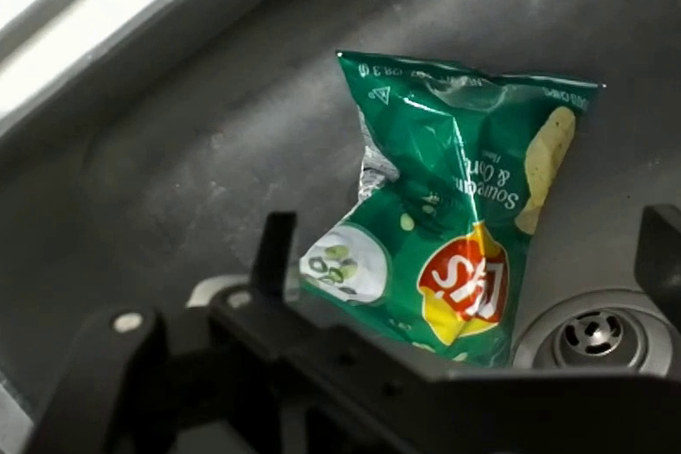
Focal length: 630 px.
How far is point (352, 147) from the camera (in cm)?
32.9
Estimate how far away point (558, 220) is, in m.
0.330
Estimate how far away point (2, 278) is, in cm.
25.8
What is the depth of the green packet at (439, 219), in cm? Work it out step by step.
True span ≈ 12.3 cm
Endpoints: (416, 345), (468, 68)
Span in the image = √((468 - 416)² + (345 - 68)²) = 282 px
Distance = focal length × true span / span in the image = 630 × 12.3 / 282 = 27.5 cm
